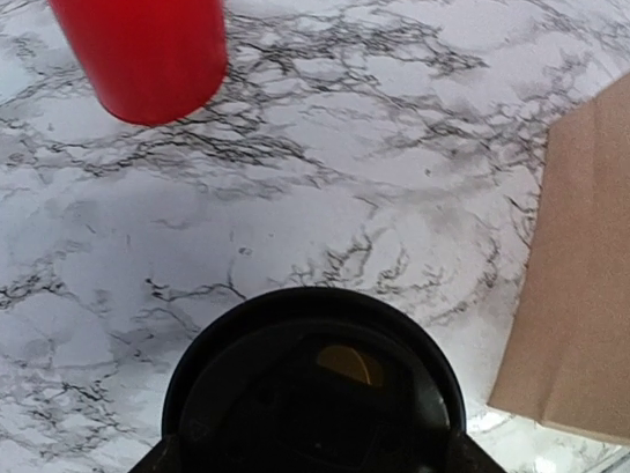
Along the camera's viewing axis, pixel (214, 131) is twenty-six centimetres out.
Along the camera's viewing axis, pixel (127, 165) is twenty-four centimetres out.
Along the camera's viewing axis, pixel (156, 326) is twenty-three centimetres out.
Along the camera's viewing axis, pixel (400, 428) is nine centimetres out.
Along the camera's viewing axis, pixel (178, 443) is nine centimetres out.
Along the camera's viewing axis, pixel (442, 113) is twenty-nine centimetres out.
